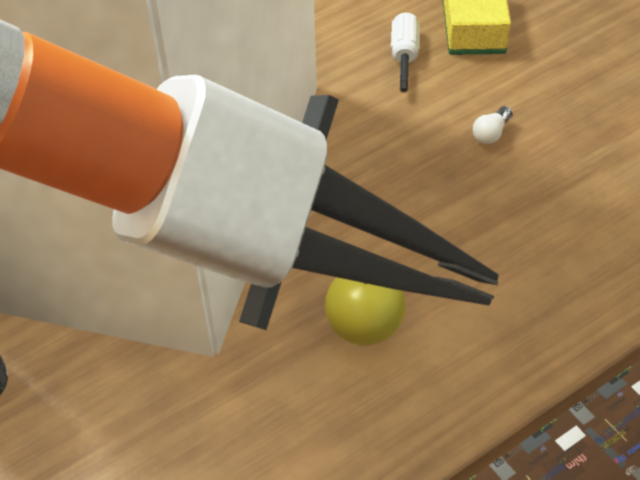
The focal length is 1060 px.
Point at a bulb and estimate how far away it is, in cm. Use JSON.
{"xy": [491, 125], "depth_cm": 93.9}
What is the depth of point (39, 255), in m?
0.772
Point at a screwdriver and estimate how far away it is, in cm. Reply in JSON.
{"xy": [405, 44], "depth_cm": 100.9}
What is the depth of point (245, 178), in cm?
39.0
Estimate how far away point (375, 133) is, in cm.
97.1
